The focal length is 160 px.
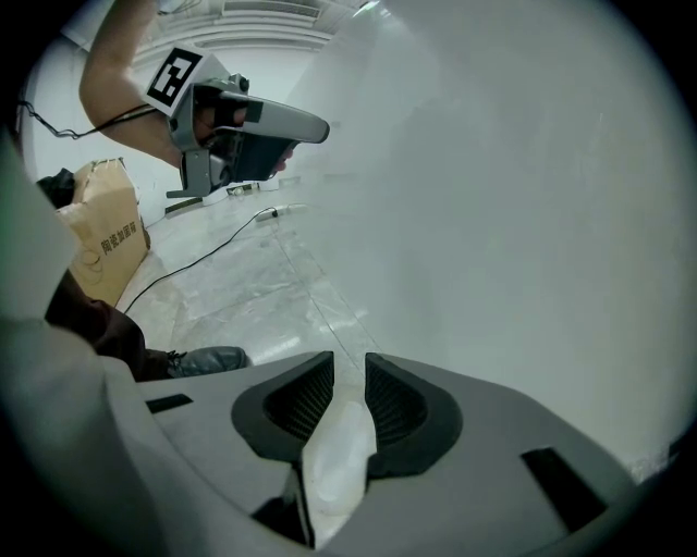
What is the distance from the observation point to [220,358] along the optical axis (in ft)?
0.839

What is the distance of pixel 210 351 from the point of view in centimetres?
25.3

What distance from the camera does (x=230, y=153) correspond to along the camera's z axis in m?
0.141

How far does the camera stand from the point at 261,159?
15.8cm

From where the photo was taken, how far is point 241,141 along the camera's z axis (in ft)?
0.443
